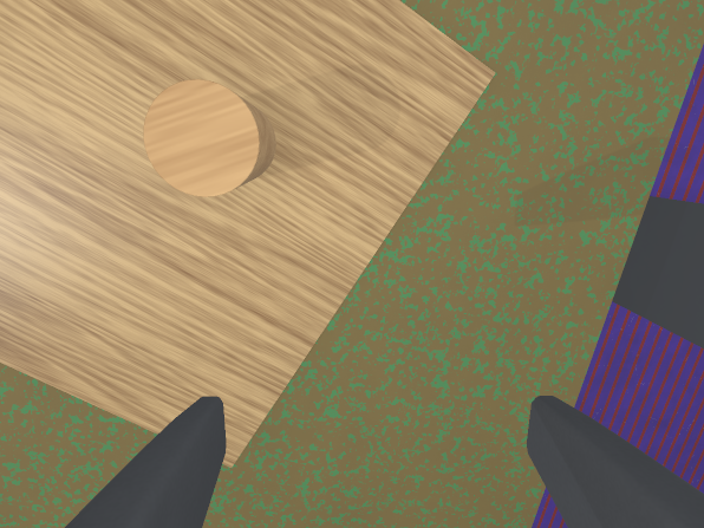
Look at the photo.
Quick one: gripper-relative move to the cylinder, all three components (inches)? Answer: Go 2.3 in to the left, 2.9 in up and 2.7 in forward.
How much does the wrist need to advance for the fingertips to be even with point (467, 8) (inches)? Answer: Around 5.7 in to go.
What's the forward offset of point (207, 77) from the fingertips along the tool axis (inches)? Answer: 5.4 in or so.
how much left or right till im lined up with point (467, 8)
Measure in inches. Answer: 2.3 in to the right to line up with point (467, 8).
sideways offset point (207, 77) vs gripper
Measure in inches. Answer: 3.1 in to the left, approximately.
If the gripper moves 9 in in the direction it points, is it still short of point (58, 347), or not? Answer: Nope.
